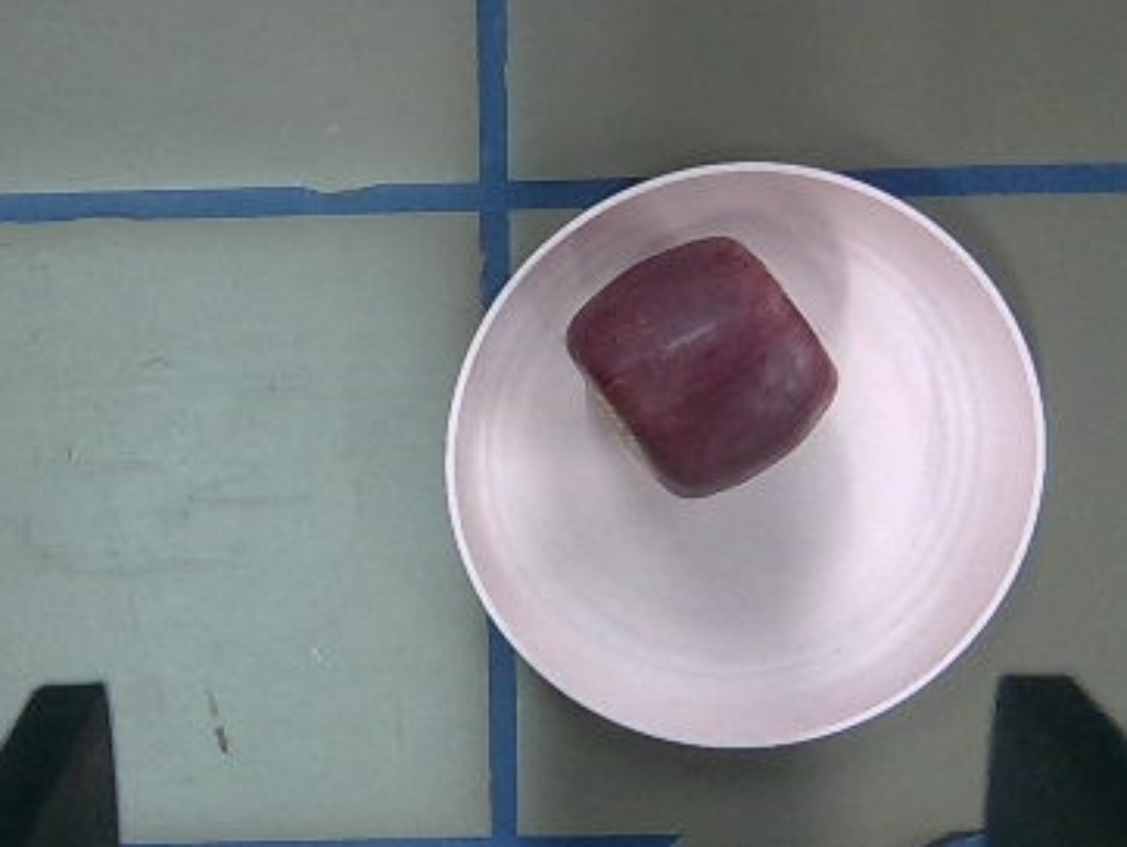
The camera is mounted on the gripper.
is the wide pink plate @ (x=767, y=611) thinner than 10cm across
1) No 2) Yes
1) No

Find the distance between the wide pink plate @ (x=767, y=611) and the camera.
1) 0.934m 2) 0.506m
2) 0.506m

